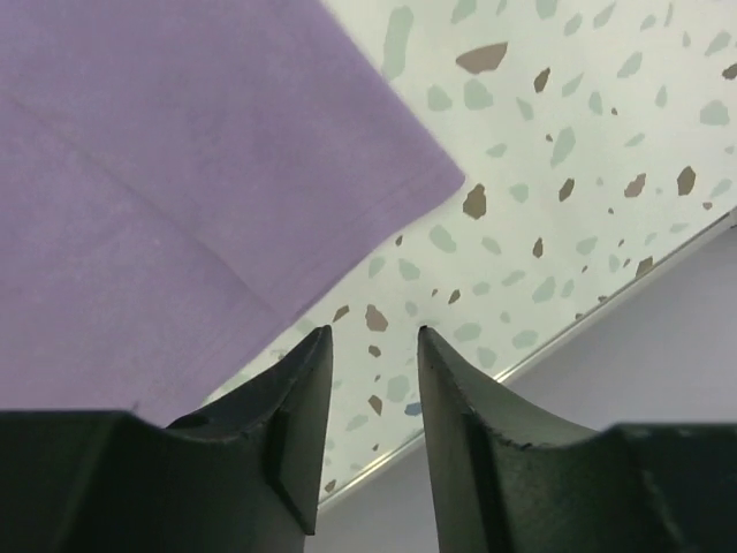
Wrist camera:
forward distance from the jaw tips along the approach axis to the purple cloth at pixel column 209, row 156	9.7 cm
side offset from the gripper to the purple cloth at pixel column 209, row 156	7.7 cm left
